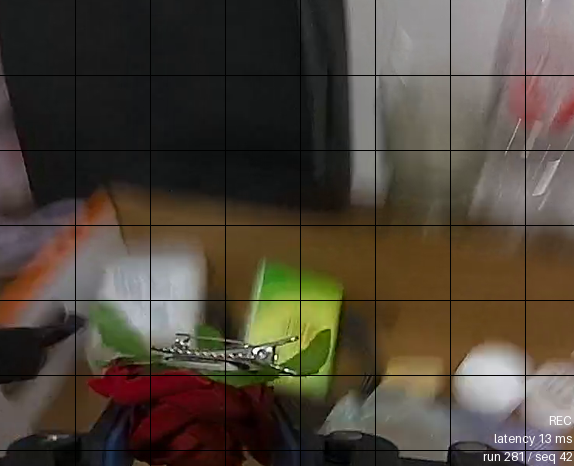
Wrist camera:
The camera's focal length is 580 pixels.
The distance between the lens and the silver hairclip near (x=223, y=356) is 13 centimetres.
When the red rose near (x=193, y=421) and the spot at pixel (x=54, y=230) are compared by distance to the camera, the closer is the red rose near (x=193, y=421).
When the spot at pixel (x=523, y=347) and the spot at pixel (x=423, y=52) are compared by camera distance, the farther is the spot at pixel (x=423, y=52).
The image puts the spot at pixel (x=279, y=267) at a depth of 33 centimetres.
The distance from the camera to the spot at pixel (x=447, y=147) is 42 centimetres.
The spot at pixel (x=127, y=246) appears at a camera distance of 37 centimetres.
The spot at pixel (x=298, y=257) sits 34 centimetres from the camera.
